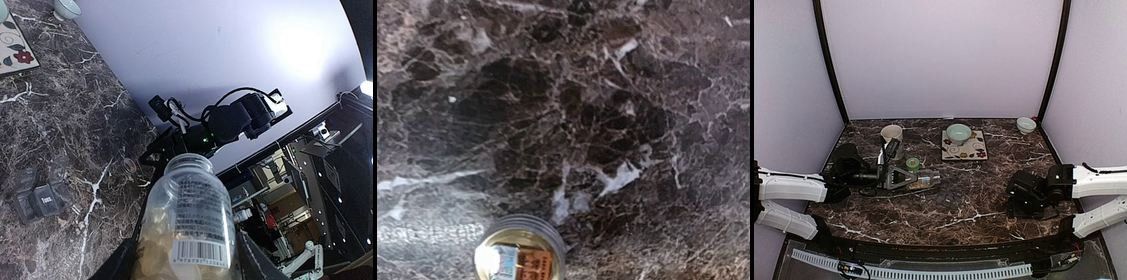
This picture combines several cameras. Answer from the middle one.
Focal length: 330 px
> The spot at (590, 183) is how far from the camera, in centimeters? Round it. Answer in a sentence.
From the lens, the spot at (590, 183) is about 14 centimeters away.
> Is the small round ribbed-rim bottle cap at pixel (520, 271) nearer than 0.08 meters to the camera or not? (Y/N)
N.
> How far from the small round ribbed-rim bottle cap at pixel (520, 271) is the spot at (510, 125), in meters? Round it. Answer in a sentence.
The vector from the spot at (510, 125) to the small round ribbed-rim bottle cap at pixel (520, 271) has a length of 0.06 meters.
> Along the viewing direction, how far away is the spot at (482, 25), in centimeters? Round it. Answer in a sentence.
The estimated depth of the spot at (482, 25) from the camera is 13 centimeters.
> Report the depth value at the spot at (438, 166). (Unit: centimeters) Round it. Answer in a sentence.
Measured from the camera, the spot at (438, 166) is 14 centimeters away.
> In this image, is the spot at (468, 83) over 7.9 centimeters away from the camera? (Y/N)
Y.
